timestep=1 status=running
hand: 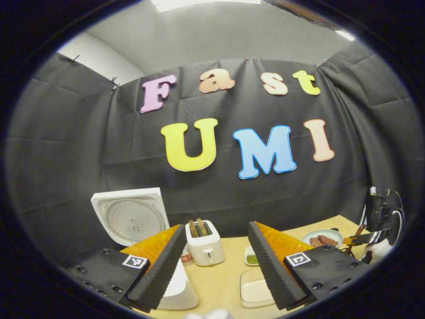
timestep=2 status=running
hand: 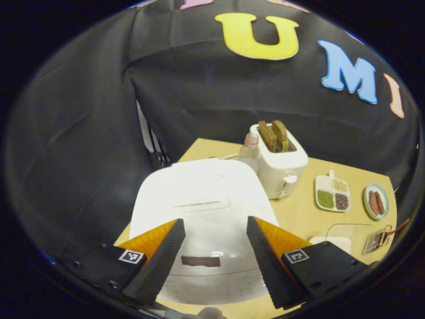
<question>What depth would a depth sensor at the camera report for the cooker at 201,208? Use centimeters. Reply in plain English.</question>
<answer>The camera is 20.2 cm from the cooker at 201,208.</answer>
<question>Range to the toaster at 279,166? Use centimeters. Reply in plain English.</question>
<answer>Close to 33.2 cm.</answer>
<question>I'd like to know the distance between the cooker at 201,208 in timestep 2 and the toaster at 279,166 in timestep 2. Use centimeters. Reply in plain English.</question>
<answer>It's about 23.6 cm.</answer>
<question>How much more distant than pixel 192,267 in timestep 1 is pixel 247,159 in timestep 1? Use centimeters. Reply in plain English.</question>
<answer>Around 35.9 cm deeper.</answer>
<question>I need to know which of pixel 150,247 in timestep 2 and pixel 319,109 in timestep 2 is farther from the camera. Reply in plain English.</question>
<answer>Pixel 319,109 in timestep 2 sits farther back.</answer>
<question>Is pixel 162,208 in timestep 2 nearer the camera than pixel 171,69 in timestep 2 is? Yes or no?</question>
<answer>Yes.</answer>
